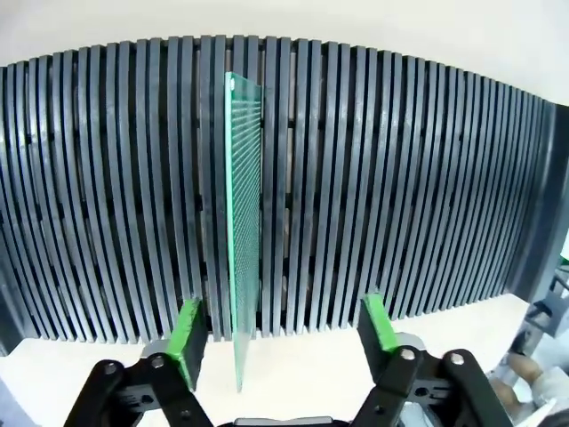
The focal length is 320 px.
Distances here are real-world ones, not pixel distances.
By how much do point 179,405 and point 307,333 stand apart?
143mm

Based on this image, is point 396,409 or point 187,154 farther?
point 187,154

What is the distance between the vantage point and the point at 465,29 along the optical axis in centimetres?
17.6

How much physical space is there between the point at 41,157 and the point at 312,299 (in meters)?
0.176

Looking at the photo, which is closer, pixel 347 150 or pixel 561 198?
pixel 347 150

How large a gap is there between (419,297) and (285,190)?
0.128 metres

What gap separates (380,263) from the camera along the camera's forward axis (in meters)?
0.198

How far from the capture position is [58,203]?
142 millimetres

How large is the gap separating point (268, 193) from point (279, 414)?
0.217 metres

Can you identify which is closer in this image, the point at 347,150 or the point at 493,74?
the point at 347,150

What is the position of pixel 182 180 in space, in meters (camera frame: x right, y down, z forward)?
(-0.050, -0.019, 0.154)

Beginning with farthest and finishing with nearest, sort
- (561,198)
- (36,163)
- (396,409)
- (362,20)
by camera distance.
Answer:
(561,198) > (362,20) > (36,163) > (396,409)

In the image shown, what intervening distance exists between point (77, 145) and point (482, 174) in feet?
0.804

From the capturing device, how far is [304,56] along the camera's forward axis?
144 mm

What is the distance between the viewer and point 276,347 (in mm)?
220

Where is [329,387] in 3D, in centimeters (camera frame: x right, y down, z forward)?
(4.0, 14.8, 25.4)

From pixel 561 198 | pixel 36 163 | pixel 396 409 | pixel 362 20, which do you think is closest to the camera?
pixel 396 409

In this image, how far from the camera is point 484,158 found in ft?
0.607

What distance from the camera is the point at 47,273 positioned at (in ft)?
0.493

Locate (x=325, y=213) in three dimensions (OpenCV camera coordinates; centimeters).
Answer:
(2.3, -0.3, 17.4)

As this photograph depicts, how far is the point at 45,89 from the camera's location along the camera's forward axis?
119mm

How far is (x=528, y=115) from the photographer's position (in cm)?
18.2

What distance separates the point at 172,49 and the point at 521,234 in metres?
0.285
